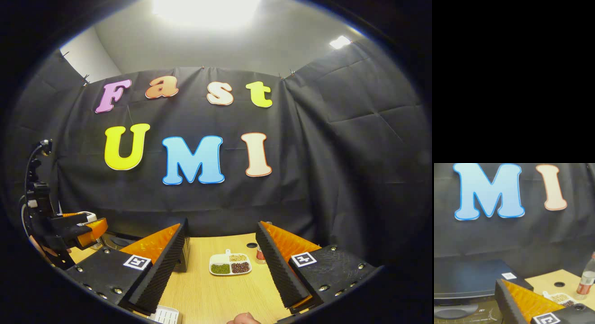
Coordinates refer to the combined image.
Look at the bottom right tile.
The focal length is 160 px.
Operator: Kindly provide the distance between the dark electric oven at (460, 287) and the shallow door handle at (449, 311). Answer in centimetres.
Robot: It's about 8.1 centimetres.
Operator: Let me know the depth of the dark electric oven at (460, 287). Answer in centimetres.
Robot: It's roughly 35.7 centimetres from the lens.
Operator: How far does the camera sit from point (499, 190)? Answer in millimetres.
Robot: Roughly 722 millimetres from the viewpoint.
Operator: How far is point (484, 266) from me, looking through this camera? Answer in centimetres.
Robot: Roughly 51.3 centimetres.
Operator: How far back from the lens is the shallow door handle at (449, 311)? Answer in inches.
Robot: Somewhere near 11.6 inches.
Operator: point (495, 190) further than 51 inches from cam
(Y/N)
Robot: N
